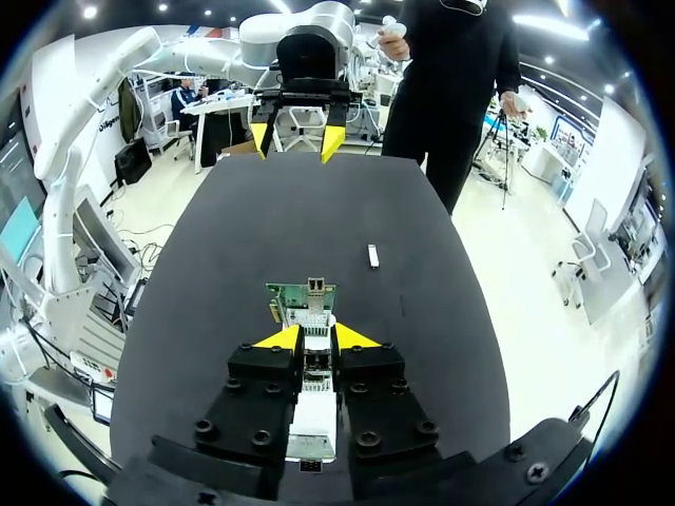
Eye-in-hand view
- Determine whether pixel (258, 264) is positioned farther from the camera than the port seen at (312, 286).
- yes
